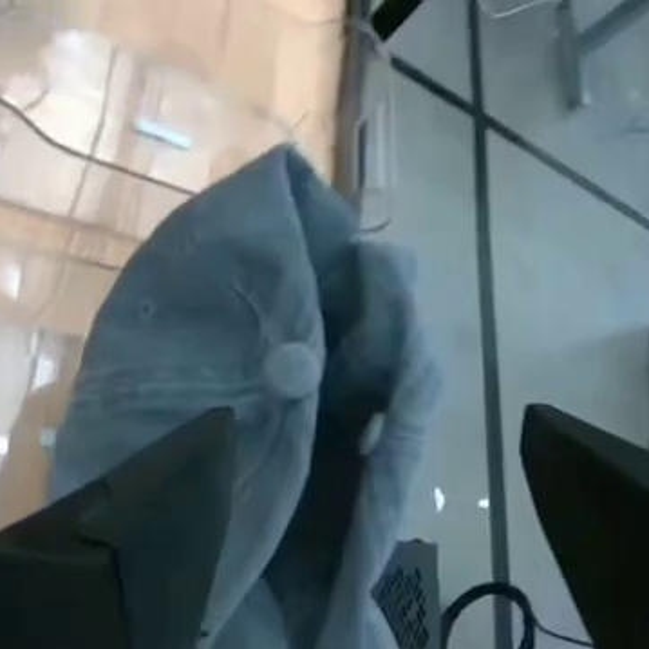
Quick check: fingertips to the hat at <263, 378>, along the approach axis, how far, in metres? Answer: 0.068 m.
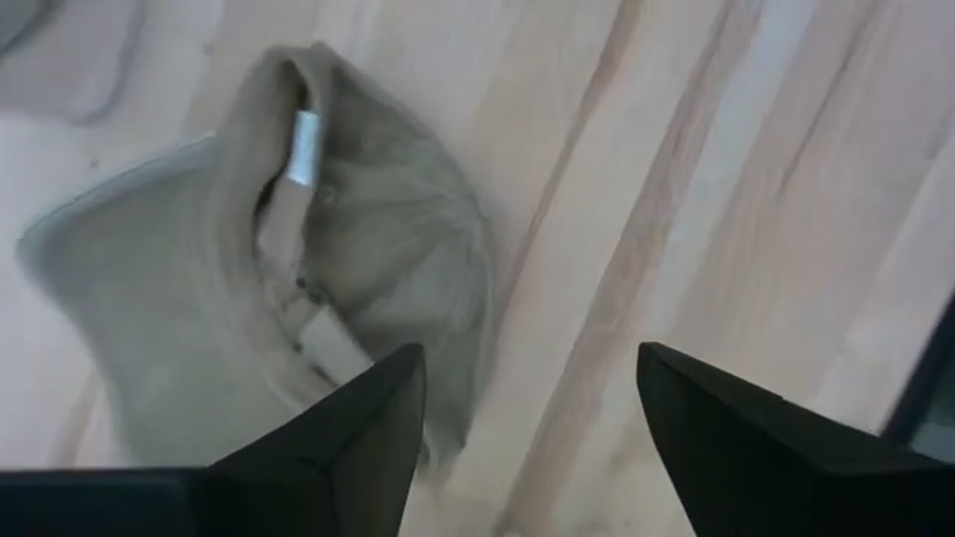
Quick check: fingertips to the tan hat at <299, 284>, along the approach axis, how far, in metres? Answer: 0.118 m.
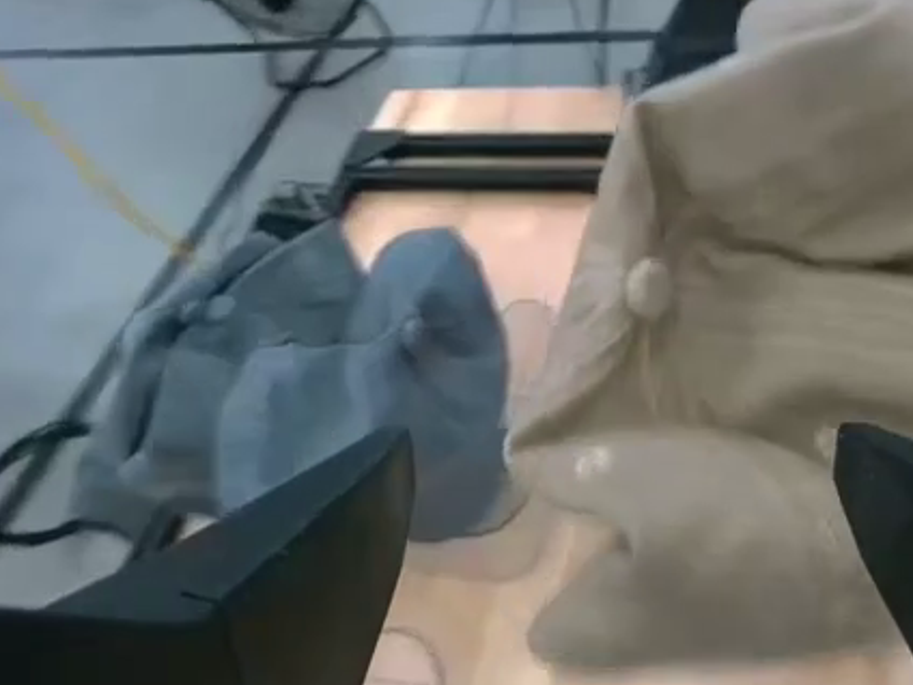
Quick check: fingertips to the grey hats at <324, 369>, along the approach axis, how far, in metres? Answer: 0.248 m.
